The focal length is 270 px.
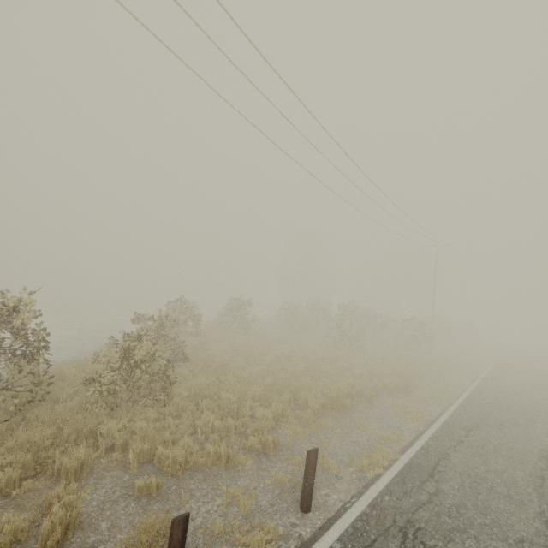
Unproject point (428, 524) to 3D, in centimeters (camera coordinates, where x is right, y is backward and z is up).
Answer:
(251, -446, -407)

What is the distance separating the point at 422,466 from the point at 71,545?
6575mm

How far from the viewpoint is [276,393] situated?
32.7 feet

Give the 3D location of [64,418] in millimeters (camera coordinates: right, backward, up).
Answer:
(-4635, -6066, -3194)

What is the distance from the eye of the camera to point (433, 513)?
15.5 feet

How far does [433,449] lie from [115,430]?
772cm

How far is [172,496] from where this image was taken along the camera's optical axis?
4.57 m

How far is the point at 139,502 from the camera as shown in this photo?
4355mm

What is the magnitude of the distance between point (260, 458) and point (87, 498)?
3130 mm

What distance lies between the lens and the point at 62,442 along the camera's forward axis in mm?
5602

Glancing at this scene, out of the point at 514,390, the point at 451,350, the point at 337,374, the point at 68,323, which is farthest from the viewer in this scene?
the point at 451,350

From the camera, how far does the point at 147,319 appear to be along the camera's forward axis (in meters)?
10.3

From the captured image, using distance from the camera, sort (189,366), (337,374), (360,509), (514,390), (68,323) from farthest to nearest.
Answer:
(68,323), (514,390), (337,374), (189,366), (360,509)

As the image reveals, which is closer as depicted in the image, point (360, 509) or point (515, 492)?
point (360, 509)

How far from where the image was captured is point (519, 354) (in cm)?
3209

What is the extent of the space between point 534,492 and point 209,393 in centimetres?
804

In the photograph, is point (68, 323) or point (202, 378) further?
point (68, 323)

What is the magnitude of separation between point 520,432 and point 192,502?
10.2 m

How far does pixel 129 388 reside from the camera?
25.5 feet

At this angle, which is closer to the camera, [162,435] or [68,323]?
[162,435]

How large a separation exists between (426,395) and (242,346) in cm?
935

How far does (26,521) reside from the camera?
3523mm
